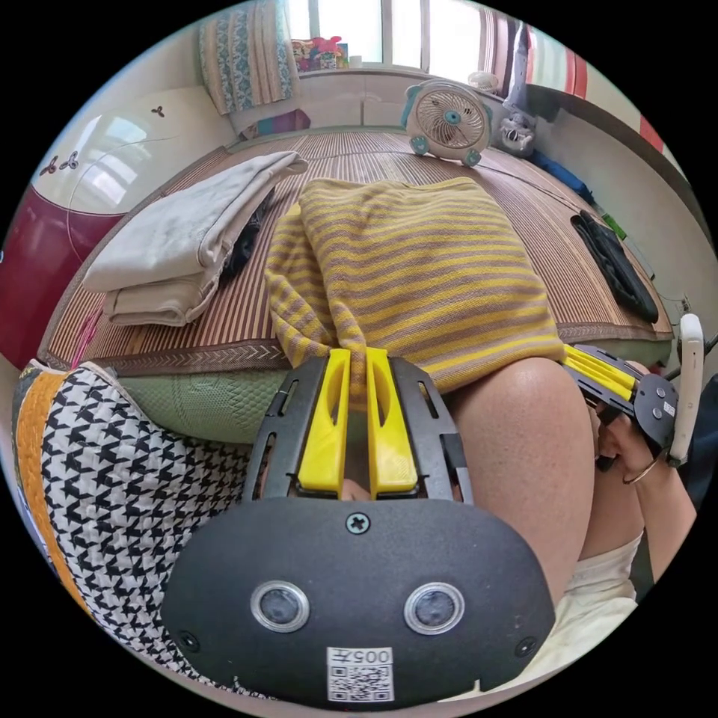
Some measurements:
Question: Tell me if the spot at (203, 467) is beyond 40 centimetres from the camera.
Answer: nope

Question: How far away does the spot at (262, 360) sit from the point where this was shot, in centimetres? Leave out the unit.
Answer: 21.3

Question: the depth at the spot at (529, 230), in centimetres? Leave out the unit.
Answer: 31.4

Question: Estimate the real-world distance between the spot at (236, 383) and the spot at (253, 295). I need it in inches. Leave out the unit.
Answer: 4.5

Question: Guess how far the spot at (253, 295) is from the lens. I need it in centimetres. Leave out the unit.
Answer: 24.5

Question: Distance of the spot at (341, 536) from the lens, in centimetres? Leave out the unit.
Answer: 4.4

